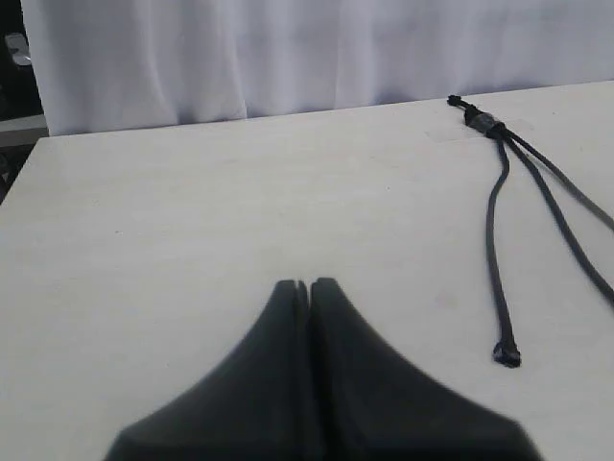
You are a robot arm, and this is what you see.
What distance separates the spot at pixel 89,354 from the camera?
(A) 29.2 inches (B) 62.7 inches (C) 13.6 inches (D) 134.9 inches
C
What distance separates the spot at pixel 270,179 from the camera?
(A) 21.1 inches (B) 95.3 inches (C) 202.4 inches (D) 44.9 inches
A
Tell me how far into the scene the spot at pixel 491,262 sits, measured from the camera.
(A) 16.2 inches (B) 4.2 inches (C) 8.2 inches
A
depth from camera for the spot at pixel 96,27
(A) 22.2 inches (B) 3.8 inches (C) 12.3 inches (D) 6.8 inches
A
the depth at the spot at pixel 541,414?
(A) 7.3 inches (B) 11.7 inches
B
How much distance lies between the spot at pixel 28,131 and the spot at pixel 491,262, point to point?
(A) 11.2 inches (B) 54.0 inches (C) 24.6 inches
C
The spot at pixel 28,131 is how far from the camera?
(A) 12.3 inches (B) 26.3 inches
B
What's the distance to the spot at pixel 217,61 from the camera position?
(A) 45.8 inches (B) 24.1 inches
B
